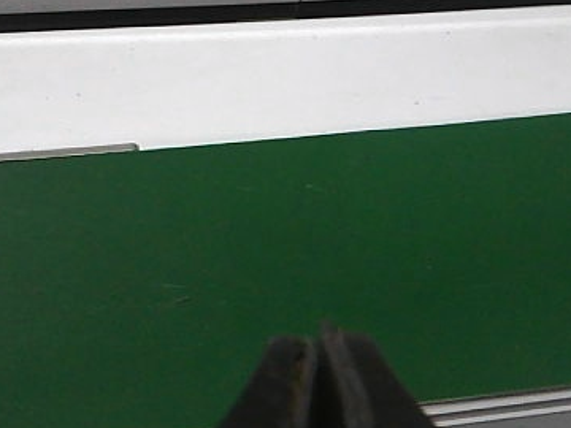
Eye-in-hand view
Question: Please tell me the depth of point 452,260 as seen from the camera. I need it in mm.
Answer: About 344 mm.

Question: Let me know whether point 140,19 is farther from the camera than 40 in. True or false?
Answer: False.

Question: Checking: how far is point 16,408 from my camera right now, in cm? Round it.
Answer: About 30 cm.

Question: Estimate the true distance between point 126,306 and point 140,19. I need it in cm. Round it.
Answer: About 29 cm.

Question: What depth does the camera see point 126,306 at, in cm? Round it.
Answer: About 33 cm.

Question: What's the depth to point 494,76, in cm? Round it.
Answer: About 52 cm.

